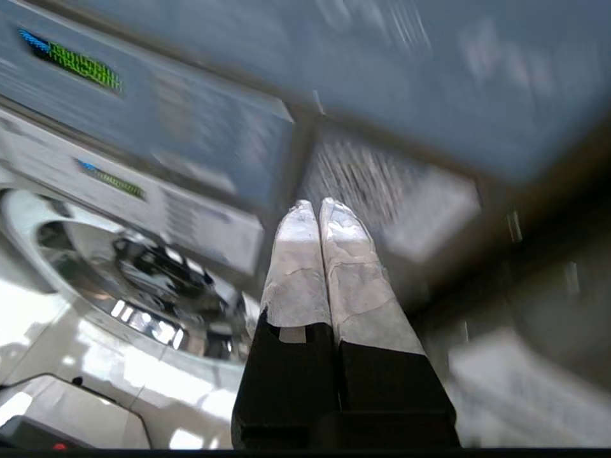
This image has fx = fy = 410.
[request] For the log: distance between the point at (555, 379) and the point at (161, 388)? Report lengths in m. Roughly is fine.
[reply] 1.06
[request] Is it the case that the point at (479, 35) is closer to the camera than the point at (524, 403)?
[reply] yes
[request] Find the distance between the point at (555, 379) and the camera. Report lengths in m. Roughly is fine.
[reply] 0.34
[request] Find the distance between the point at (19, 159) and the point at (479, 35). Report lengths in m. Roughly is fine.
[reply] 0.44
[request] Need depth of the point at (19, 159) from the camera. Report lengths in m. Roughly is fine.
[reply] 0.41
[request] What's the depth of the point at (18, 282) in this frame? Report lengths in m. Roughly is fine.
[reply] 1.16
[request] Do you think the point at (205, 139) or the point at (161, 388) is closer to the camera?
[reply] point at (205, 139)
